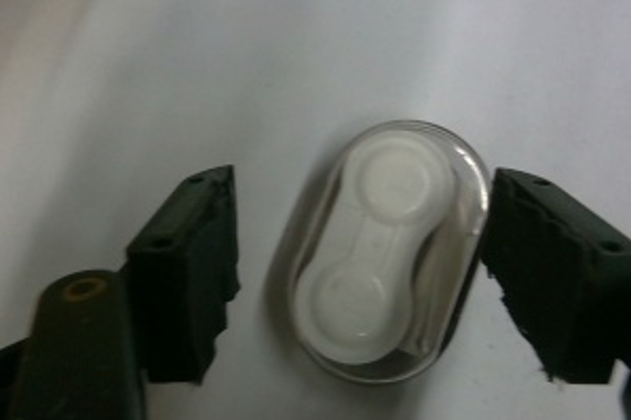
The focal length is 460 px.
I'm wondering whether the case at (x=389, y=250) is less wide than 65mm. (Y/N) Y.
Let me know the length of the case at (x=389, y=250). [mm] A rough figure will do. Tell me briefly. It comes to about 64mm.
